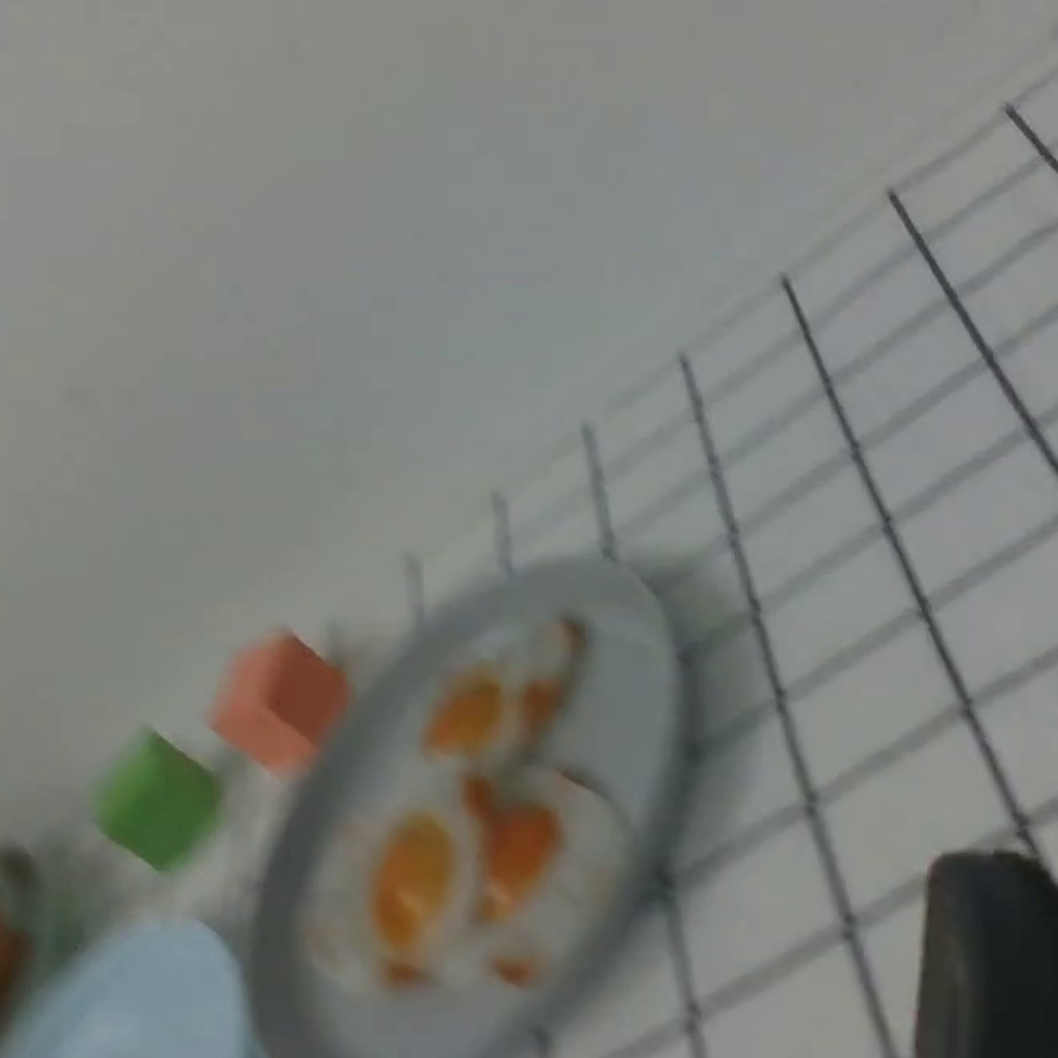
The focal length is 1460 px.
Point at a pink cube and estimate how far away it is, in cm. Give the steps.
Position in the image: (287, 689)
Edges: (244, 752), (312, 651)
Span in pixels = √((312 - 244)² + (752 - 651)²) = 122 px
True span ≈ 4.9 cm
Depth = focal length × true span / span in pixels = 1460 × 4.9 / 122 = 58.6 cm
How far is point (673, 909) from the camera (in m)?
0.394
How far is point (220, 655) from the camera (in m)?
0.682
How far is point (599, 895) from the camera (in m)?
0.404
